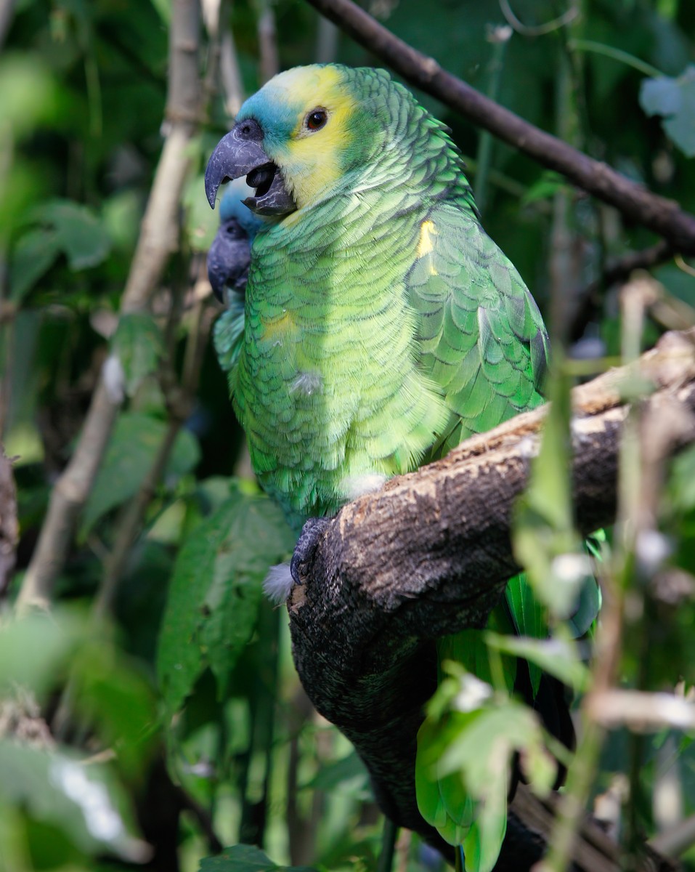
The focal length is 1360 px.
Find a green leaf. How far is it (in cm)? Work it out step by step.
Pixel: (218, 593)
Opposite edges: (167, 708), (259, 497)
Size in the image = sqrt((259 - 167)**2 + (708 - 497)**2) = 230 px
Real size ~ 11.5 cm
Distance = focal length * real size / size in the image = 1360 * 11.5 / 230 = 68.0 cm
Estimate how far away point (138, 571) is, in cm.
83.8
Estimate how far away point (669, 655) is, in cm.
38.7
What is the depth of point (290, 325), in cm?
62.6
